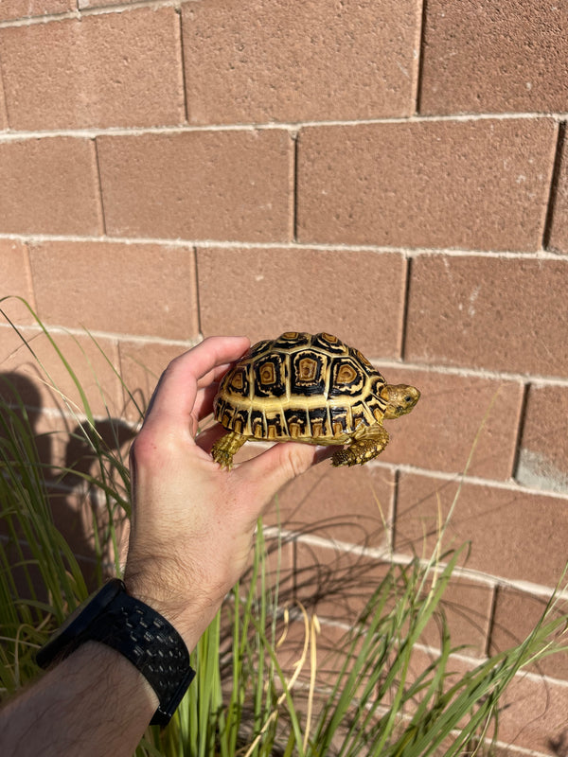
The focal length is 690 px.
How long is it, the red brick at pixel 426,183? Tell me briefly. About 39.0 centimeters, I think.
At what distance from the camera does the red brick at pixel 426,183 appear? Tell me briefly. Maybe 107.3 centimeters.
